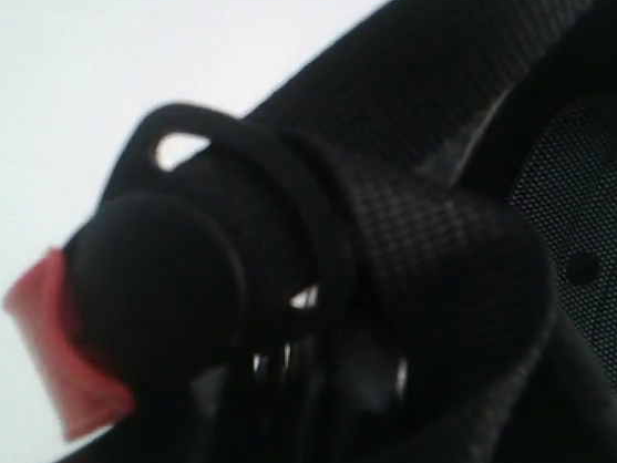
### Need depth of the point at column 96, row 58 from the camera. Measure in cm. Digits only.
42.2

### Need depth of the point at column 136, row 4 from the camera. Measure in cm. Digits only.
42.1

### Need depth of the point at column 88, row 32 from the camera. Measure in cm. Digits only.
41.9

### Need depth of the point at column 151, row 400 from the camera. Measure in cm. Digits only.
7.3

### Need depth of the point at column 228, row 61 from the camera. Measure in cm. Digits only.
43.2

